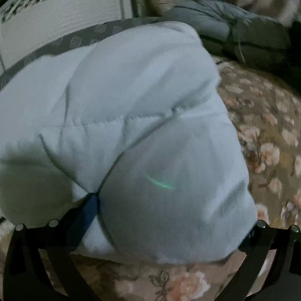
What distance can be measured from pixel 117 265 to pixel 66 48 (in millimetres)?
921

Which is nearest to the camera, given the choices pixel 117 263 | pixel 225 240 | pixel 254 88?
pixel 225 240

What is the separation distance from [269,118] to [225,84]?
153 millimetres

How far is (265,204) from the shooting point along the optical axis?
11.9 cm

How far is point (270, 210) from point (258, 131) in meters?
0.136

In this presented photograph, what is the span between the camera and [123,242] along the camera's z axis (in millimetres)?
85

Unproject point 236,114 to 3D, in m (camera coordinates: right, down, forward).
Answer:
(0.157, -0.067, 0.222)

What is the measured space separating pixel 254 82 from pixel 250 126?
0.842ft

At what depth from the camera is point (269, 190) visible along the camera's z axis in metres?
0.127

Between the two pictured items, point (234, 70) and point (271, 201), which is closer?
point (271, 201)

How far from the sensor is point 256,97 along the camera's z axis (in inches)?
10.17

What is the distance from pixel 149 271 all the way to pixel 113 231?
0.204ft

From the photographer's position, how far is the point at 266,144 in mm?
171

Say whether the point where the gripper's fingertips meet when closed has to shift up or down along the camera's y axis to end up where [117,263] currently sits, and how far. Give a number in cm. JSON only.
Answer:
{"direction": "down", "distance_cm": 7.5}

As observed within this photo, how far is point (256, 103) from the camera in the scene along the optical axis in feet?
0.796

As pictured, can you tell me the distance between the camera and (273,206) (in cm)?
11.3

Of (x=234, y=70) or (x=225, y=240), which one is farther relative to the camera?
(x=234, y=70)

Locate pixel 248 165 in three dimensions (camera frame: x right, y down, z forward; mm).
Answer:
(128, 20, 156)

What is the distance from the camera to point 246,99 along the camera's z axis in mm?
253

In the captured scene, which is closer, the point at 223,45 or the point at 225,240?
the point at 225,240

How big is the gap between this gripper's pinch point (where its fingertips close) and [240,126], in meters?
0.176

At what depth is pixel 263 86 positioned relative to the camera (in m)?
0.299

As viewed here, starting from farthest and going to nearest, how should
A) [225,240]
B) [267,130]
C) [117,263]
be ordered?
[267,130] > [117,263] > [225,240]

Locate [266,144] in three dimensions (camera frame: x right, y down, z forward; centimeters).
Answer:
(18.3, -1.0, 17.1)

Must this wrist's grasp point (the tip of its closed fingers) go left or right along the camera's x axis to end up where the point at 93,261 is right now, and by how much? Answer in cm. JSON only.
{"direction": "left", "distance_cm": 7.1}

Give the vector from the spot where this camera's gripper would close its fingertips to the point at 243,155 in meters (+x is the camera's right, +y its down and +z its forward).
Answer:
(0.120, -0.031, 0.038)

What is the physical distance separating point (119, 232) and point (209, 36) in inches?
31.70
